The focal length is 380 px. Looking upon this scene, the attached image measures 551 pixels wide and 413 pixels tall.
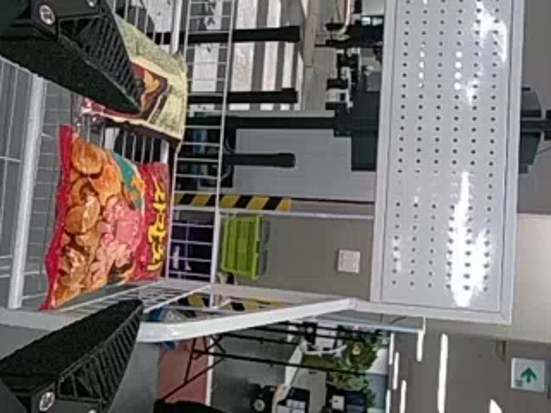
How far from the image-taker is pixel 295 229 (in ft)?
7.459

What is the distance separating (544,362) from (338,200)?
6.635 feet

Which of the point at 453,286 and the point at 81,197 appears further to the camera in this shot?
the point at 453,286

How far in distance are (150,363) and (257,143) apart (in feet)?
4.873

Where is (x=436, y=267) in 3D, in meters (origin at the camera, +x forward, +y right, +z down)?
(0.519, 0.228, 0.086)

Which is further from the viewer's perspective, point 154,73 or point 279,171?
point 279,171

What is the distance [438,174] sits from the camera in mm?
526

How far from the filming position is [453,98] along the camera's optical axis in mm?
529

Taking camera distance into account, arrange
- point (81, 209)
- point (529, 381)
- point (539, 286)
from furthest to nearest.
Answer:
1. point (529, 381)
2. point (539, 286)
3. point (81, 209)

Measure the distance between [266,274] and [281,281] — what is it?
0.105 meters

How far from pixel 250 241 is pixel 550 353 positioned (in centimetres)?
238.9

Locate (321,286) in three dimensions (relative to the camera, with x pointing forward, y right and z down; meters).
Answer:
(2.196, 0.271, 0.472)

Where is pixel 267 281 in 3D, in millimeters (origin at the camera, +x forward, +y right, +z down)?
(2300, -45, 459)

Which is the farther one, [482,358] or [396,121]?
[482,358]

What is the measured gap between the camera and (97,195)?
392 millimetres

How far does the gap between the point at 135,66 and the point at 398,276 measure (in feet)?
1.427

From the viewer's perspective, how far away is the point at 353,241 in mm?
2159

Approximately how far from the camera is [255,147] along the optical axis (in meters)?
2.376

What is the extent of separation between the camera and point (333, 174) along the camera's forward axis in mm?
2246

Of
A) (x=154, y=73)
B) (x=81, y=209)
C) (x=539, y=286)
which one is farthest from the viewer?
(x=539, y=286)

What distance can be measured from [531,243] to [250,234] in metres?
1.505

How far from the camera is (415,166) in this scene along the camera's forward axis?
0.533 meters

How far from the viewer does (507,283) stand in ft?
1.645
